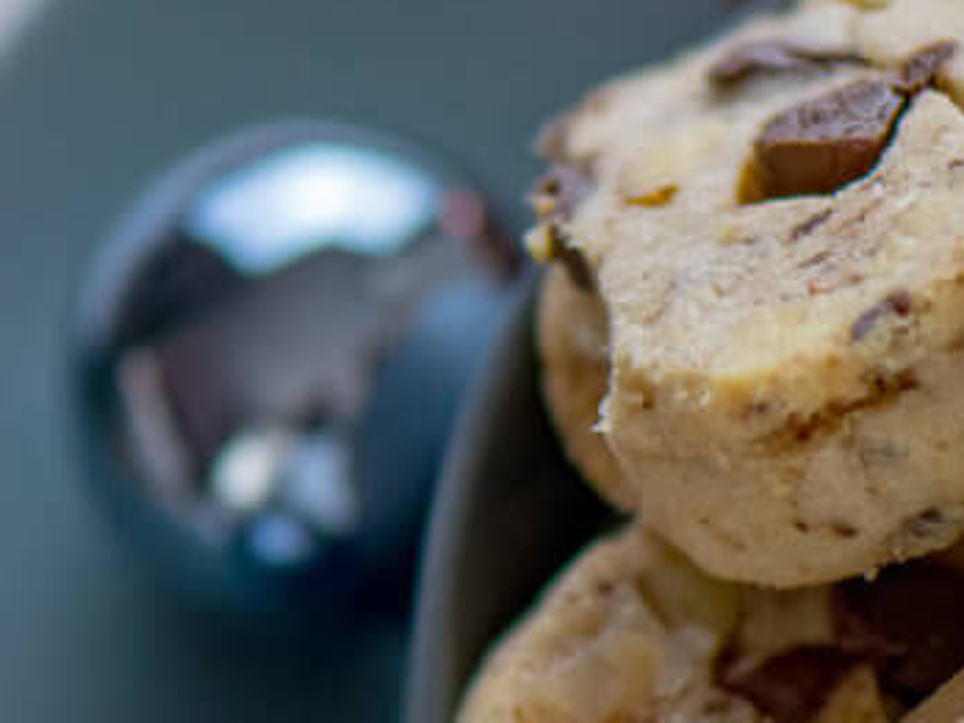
- Tell me if the silver christmas ornament near (286, 358) would slide into a 60 mm opening without touching the sides. Format: JSON
- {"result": true}
